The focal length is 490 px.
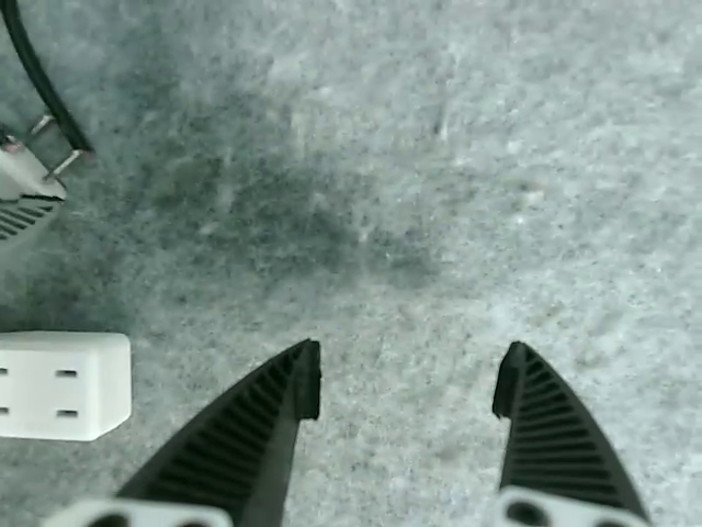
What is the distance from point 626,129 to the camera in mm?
153

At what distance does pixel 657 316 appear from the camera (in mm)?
154

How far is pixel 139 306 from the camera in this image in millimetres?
160

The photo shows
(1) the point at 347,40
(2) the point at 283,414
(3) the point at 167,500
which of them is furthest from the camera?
(1) the point at 347,40

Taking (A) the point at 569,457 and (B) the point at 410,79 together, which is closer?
(A) the point at 569,457

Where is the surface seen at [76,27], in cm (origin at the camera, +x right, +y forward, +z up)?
(-9.0, 15.6, 7.4)

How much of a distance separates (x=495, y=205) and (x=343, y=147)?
50mm

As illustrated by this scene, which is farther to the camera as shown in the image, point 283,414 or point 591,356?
point 591,356

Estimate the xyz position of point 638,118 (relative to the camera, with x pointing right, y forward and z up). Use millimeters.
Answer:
(85, 152, 45)

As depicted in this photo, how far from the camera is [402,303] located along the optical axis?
156mm

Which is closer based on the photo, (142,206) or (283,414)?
(283,414)

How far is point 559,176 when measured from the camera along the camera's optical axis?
0.153m

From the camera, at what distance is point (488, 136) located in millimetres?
153

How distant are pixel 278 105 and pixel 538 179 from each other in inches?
3.29

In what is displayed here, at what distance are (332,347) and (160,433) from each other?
0.209 ft

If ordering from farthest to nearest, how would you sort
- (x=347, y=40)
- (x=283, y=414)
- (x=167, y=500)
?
(x=347, y=40) > (x=283, y=414) > (x=167, y=500)

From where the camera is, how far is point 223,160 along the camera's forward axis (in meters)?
0.155

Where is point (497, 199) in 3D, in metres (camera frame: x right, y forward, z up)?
(0.042, 0.153, 0.020)

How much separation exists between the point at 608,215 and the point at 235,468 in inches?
5.07

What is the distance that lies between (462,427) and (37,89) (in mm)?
171

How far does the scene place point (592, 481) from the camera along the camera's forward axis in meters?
0.079

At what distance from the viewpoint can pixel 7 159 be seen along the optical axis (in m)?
0.142
